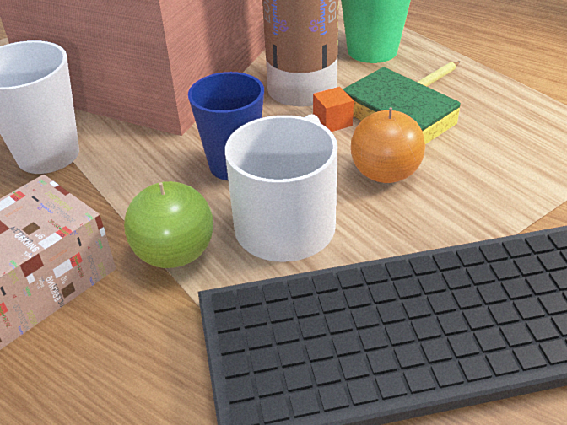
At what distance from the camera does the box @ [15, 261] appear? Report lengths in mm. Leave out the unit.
458
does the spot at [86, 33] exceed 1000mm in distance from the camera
no
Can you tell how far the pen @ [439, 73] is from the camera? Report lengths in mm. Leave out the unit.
722
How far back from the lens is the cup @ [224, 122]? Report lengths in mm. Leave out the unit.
557
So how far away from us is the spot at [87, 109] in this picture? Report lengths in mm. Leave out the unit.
703
